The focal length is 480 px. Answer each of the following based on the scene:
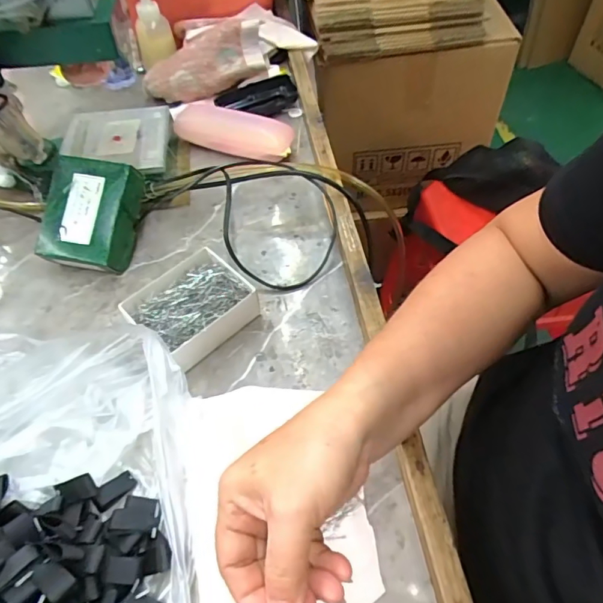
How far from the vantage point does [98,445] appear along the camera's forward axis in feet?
1.234

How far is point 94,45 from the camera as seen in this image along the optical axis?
43.6 centimetres

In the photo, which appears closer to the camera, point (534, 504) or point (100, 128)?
point (534, 504)

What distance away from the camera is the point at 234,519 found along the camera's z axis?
248 mm

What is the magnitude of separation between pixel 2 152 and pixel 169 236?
185 mm

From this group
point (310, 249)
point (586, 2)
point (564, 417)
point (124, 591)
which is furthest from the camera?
point (586, 2)

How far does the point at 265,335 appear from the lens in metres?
0.451

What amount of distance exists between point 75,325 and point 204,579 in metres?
0.262

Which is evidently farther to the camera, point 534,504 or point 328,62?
point 328,62

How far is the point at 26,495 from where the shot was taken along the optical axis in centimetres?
35.6

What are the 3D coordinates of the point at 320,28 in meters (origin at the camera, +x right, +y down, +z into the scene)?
(0.027, -0.385, 0.672)

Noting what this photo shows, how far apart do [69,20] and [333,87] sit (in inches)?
16.56

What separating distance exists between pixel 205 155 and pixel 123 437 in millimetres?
363

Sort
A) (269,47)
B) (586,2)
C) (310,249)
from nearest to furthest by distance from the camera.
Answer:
(310,249) → (269,47) → (586,2)

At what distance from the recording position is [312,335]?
44.7 cm

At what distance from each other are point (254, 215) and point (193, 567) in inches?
13.91

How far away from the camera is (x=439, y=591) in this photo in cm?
30.6

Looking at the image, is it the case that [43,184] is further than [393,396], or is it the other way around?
[43,184]

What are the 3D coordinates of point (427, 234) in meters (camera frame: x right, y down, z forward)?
(0.192, -0.102, 0.728)

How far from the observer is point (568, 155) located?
5.485 ft

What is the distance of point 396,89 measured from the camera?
763mm

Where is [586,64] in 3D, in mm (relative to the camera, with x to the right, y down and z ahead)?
(966, -803, 1616)

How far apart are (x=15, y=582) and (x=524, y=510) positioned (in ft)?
1.044
